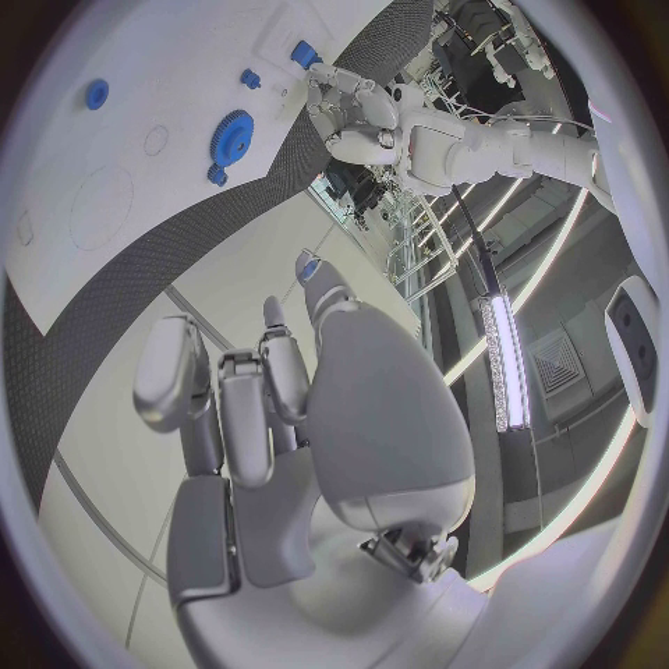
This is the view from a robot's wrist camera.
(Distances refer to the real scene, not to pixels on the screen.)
Question: how far is it pixel (436, 324) to pixel (255, 159)
Answer: 2826 mm

Question: I want to know how far pixel (255, 159) is from the camera.
Answer: 240 mm

Question: What margin of depth does pixel (450, 322) have over pixel (241, 195)?
Answer: 2027 mm

Question: Work out which of pixel (436, 324) and pixel (340, 237) is closer to the camera.
Answer: pixel (340, 237)

